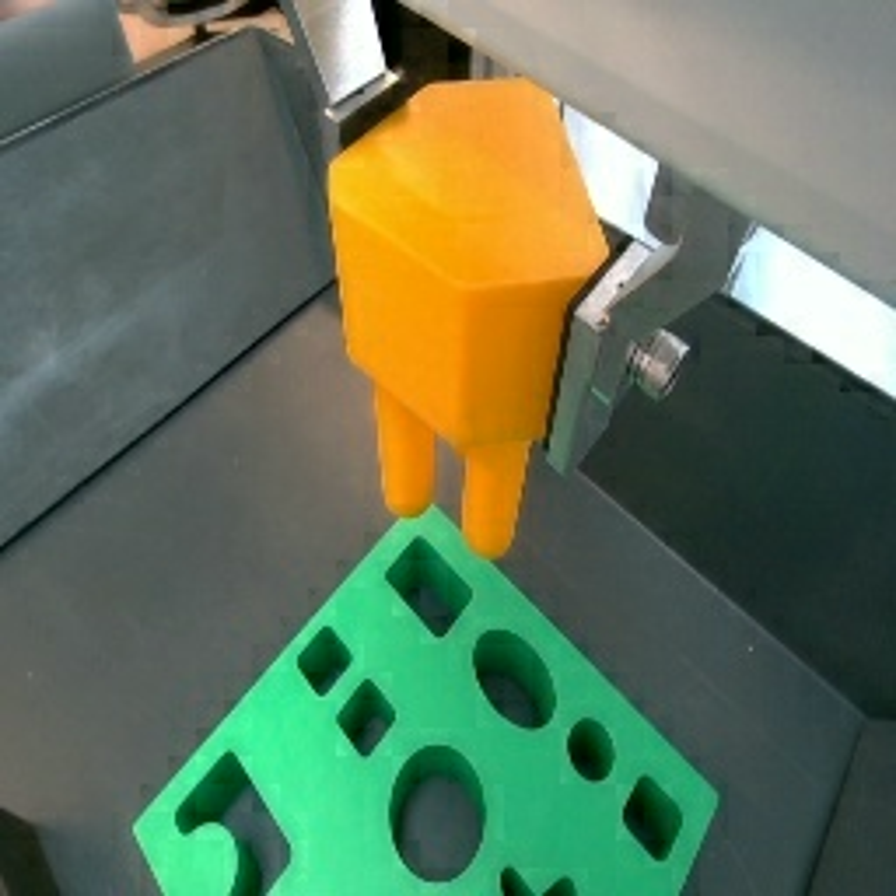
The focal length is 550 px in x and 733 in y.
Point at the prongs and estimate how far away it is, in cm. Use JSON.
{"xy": [488, 484], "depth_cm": 16.2}
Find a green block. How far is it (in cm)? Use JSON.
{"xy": [274, 719], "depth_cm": 32.1}
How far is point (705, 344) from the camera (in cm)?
34.4
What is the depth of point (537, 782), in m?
0.303
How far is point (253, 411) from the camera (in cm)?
50.2
